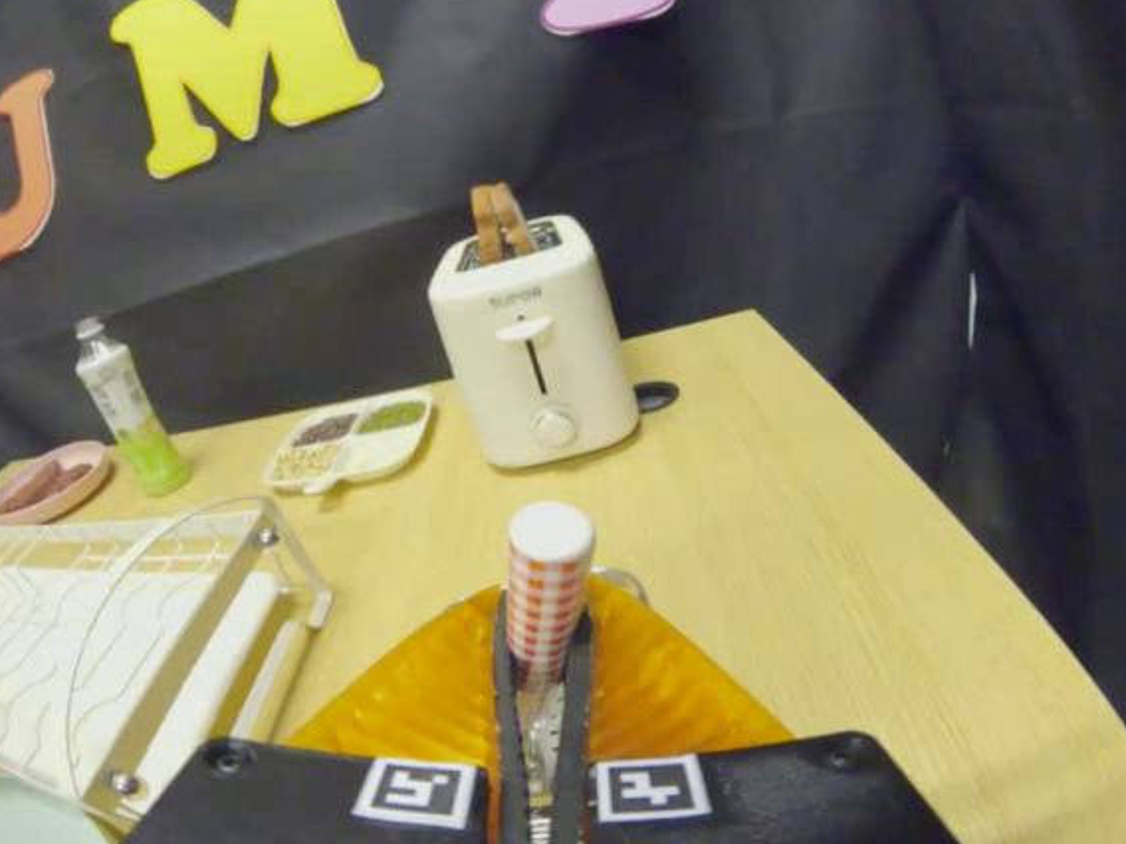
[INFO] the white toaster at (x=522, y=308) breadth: 0.113 m.
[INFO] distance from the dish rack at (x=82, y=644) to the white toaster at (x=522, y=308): 0.403 m.
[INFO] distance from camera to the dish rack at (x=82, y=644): 0.284 m.
